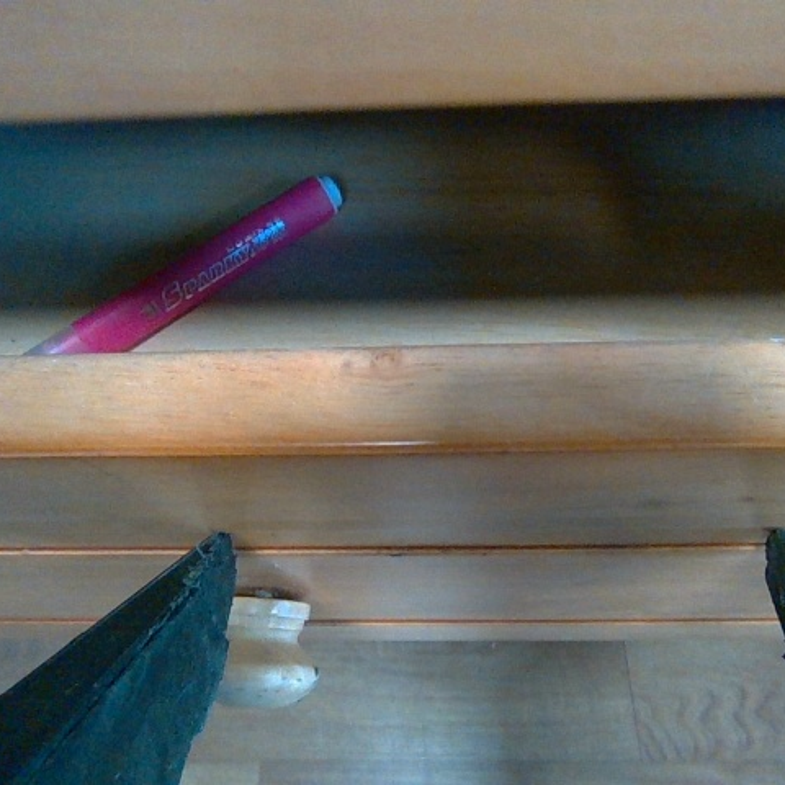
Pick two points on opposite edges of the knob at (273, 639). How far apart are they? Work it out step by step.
True span ≈ 1.7 cm
Opposite edges: (264, 706), (280, 600)
Span in the image = √((280 − 264)² + (706 − 600)²) = 107 px
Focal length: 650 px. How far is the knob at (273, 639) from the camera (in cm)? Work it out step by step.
Distance = focal length × true span ÷ span in the image = 650 × 1.7 ÷ 107 = 10.3 cm
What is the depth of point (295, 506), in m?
0.091
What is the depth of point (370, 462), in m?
0.080
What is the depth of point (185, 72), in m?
0.084
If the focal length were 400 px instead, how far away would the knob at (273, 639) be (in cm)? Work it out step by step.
Distance = focal length × true span ÷ span in the image = 400 × 1.7 ÷ 107 = 6.4 cm
